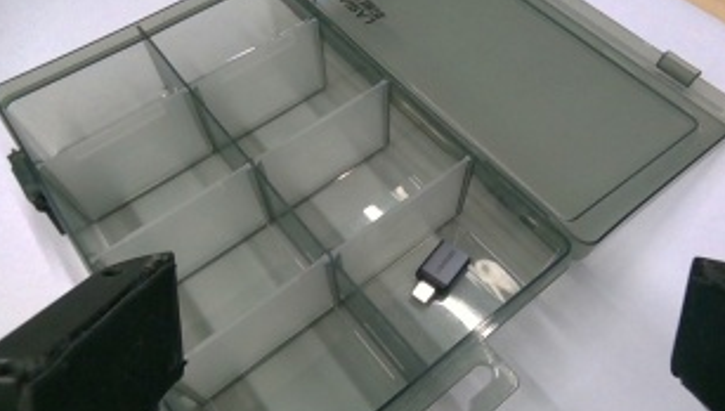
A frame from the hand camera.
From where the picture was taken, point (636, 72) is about 25.9 centimetres away.
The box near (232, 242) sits 21.3 centimetres from the camera.
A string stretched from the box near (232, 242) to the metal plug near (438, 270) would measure 8.5 centimetres.
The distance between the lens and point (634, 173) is 22.6 centimetres.
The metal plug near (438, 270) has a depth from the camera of 19.9 centimetres.
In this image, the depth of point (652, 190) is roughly 21.8 centimetres.
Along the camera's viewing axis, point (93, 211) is 21.9 centimetres out.
